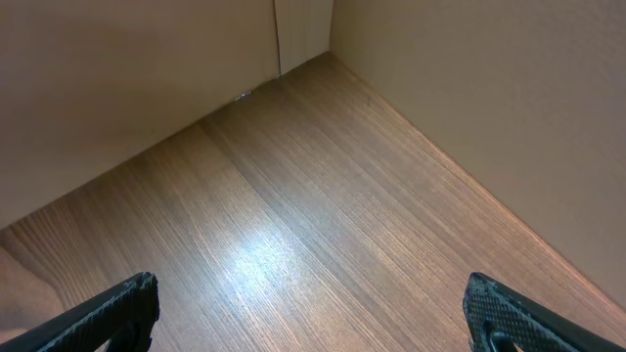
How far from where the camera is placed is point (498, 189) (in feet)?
1.52

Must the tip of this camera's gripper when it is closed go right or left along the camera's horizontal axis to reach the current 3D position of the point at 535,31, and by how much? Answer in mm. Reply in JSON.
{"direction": "right", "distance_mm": 216}

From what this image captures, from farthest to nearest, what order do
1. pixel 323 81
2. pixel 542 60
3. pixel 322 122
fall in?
1. pixel 323 81
2. pixel 322 122
3. pixel 542 60

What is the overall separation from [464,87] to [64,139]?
0.52 metres

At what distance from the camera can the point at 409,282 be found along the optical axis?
1.363 ft

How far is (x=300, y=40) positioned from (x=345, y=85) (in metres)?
0.11

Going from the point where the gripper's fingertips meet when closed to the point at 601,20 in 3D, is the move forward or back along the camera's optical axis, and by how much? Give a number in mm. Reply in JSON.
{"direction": "forward", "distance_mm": 167}

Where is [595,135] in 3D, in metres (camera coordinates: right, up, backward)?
(0.281, 0.042, -0.315)

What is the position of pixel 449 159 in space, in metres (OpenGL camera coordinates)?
(0.217, 0.027, -0.508)

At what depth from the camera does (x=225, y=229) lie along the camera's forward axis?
446 mm

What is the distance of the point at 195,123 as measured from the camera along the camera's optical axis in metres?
0.54

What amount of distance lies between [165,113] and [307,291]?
338 millimetres

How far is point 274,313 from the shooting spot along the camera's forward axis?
394mm

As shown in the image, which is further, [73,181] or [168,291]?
[73,181]

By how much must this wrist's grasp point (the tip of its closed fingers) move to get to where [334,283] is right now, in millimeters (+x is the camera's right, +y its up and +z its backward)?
(26, -105, -318)

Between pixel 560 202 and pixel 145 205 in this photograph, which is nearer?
pixel 560 202

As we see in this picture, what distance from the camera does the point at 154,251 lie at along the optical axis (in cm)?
42.8

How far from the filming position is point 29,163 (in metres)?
0.40

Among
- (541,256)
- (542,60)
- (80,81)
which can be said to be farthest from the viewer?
(541,256)

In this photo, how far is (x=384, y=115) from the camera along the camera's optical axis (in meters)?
0.55

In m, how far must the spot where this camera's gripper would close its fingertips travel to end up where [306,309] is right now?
0.33

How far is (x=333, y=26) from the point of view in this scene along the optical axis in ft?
1.86

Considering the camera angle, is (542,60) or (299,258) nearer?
(542,60)

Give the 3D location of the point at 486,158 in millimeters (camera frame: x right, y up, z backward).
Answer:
(245, 26, -449)

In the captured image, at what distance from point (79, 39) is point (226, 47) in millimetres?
186

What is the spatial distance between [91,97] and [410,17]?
0.42 metres

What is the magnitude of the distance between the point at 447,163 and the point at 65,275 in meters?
0.57
